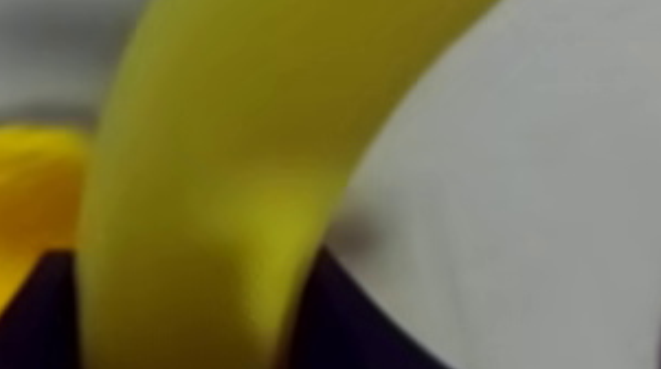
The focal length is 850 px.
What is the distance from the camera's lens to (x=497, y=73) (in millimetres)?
343

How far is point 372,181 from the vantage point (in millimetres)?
353

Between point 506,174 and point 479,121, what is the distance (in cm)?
2.4

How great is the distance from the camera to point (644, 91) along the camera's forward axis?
0.334m

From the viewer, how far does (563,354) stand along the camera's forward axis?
13.50 inches

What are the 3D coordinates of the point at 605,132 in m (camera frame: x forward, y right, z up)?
(0.337, 0.114, 0.019)

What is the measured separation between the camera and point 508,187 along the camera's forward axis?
344mm

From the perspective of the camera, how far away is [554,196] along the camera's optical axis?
34.1cm

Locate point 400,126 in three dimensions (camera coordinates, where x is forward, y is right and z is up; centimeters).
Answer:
(35.0, 2.9, 2.4)

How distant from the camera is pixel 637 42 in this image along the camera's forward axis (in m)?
0.333

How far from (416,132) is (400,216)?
0.035 metres

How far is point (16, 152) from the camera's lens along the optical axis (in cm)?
24.9

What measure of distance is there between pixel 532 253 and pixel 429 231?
44 mm

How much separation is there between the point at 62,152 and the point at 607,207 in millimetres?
216
